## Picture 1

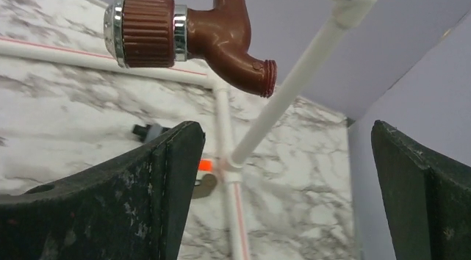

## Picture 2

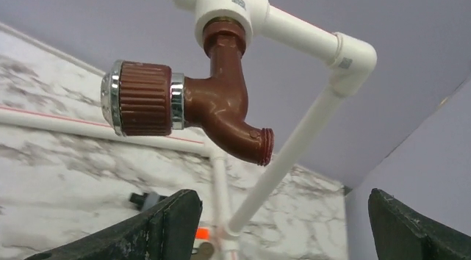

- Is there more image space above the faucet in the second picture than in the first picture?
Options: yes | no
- yes
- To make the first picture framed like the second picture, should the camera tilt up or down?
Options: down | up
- up
